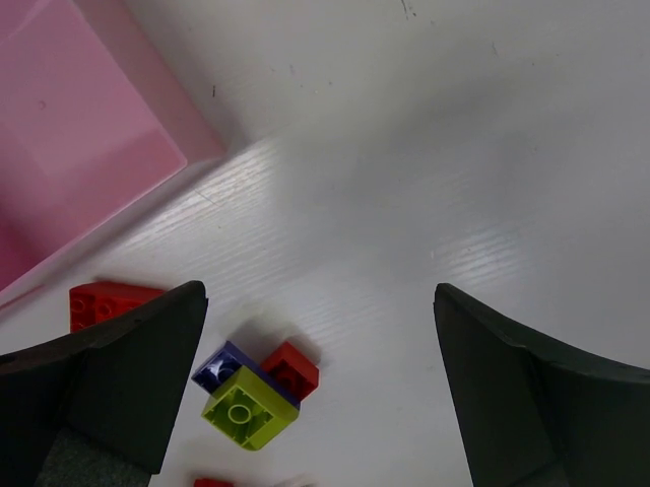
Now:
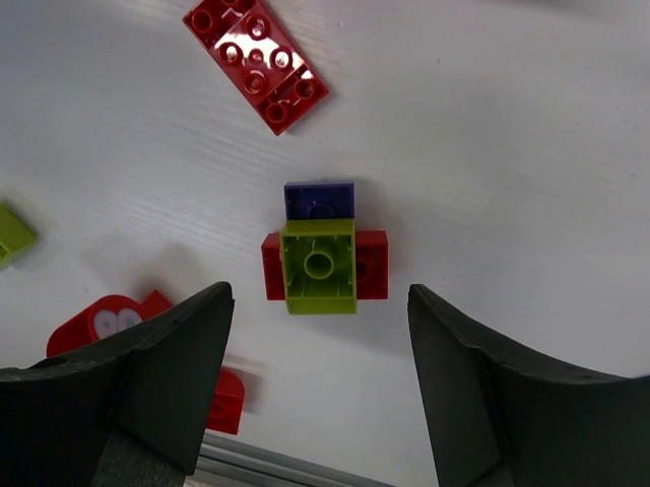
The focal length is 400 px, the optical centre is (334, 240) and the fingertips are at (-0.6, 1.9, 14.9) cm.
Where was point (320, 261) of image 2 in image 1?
[242, 411]
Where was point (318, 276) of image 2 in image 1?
[241, 421]
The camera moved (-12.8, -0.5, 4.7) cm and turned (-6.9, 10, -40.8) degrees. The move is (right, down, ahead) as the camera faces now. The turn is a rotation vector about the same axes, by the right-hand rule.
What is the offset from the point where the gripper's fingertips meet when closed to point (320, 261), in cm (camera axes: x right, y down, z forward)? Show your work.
Match in image 1: (242, 411)
Lens distortion: small
Without the rotation = (242, 411) rotated by (6.9, -10, 40.8) degrees = (95, 242)
Parallax in x = 95 - 320 = -225 px
Pixels from centre = 95 - 334 = -239 px
Depth = (focal length * move right - pixels from centre * move ahead) / parallax = (400 * (-12.8) - (-239) * 4.7) / (-225) = (-5120 - (-1123.3)) / (-225) = -3996.7 / (-225) = 17.8 cm
Right of the camera = (x - centre x) * depth / focal length = (320 - 334) * 17.8 / 400 = -0.6 cm
Down from the camera = (y - centre y) * depth / focal length = (261 - 240) * 17.8 / 400 = 0.9 cm
Offset = (right, down, depth) - fingertips = (-0.6, 0.9, 17.8) - (-0.6, 1.9, 14.9) = (0.0, -1.0, 2.9) cm
Would closing now pinch that exact spot? no
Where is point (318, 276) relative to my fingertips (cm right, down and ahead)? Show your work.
Match in image 1: (241, 421)
Lens distortion: small
Without the rotation = (241, 421) rotated by (6.9, -10, 40.8) degrees = (87, 249)
Parallax in x = 87 - 318 = -231 px
Pixels from centre = 87 - 334 = -247 px
Depth = (focal length * move right - pixels from centre * move ahead) / parallax = (400 * (-12.8) - (-247) * 4.7) / (-231) = (-5120 - (-1160.9)) / (-231) = -3959.1 / (-231) = 17.1 cm
Right of the camera = (x - centre x) * depth / focal length = (318 - 334) * 17.1 / 400 = -0.7 cm
Down from the camera = (y - centre y) * depth / focal length = (276 - 240) * 17.1 / 400 = 1.5 cm
Offset = (right, down, depth) - fingertips = (-0.7, 1.5, 17.1) - (-0.6, 1.9, 14.9) = (-0.1, -0.4, 2.2) cm
Would closing now pinch that exact spot? no
